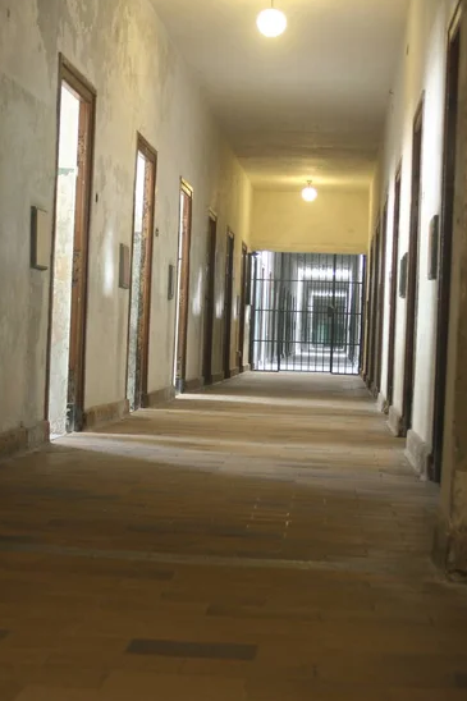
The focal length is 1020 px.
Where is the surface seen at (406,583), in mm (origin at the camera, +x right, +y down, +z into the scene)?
(539, 728, 3201)

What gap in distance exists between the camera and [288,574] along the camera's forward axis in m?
3.27

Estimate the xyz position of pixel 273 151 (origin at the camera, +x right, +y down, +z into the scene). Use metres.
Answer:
(0.65, -3.25, 16.70)

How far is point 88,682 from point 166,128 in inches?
352

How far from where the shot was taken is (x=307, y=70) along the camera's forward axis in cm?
1161

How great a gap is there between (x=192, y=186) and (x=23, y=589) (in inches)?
389

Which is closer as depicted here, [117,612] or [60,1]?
[117,612]

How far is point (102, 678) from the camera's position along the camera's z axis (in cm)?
221

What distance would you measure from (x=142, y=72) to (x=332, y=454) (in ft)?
14.4

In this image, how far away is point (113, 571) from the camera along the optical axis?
322cm

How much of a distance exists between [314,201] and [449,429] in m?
17.4

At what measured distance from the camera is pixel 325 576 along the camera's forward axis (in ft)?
10.7

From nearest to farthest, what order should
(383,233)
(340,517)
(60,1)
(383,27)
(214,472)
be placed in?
(340,517)
(214,472)
(60,1)
(383,27)
(383,233)

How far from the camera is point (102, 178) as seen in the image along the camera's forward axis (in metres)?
7.81

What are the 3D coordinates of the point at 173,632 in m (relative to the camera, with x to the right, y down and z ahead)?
(-0.15, 0.71, 2.58)

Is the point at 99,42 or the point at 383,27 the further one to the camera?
the point at 383,27

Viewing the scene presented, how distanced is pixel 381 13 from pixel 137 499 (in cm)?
634

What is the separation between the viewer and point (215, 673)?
228 centimetres

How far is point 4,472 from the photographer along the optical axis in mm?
5194

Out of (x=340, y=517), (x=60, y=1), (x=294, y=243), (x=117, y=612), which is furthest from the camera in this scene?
(x=294, y=243)

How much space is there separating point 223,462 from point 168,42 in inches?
234

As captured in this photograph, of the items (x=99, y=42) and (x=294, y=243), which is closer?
(x=99, y=42)

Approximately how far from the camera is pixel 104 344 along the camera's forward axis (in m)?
8.08
